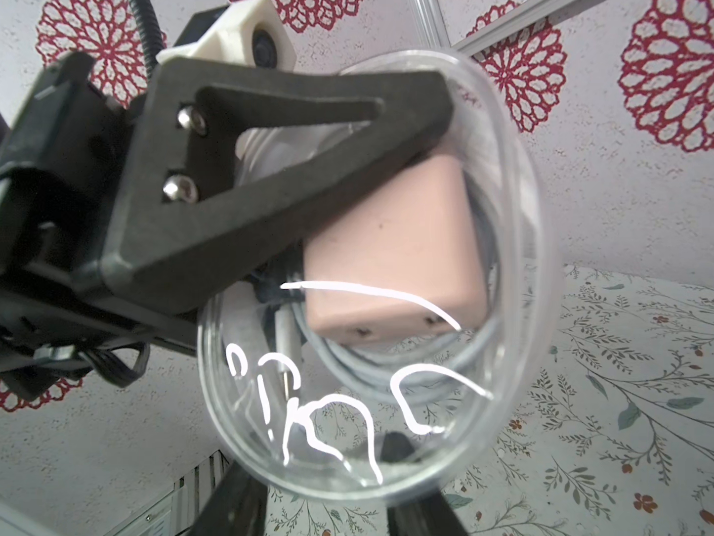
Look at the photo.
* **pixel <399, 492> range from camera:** 6.7 centimeters.
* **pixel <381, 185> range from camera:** 7.6 centimeters.
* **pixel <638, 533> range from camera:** 31.8 centimeters.
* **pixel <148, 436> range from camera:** 56.1 centimeters.
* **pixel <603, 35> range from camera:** 48.8 centimeters.
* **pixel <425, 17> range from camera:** 65.7 centimeters.
